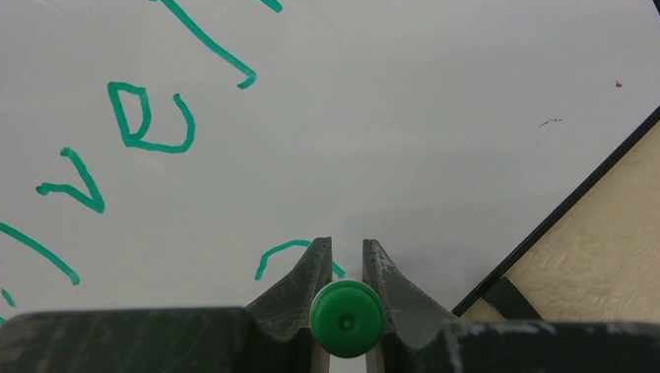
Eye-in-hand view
1. Looking at this photo, what's the depth of point 50,193 (cm)? Just the number.
14.2
2. I'm wondering how far point 36,270 is from point 575,156. [cm] Just the number.
20.3
3. Camera-to-point 36,270 range (cm)? Just the number.
15.0
4. I'd like the distance from the camera to point 497,86. [cm] Just the number.
15.2
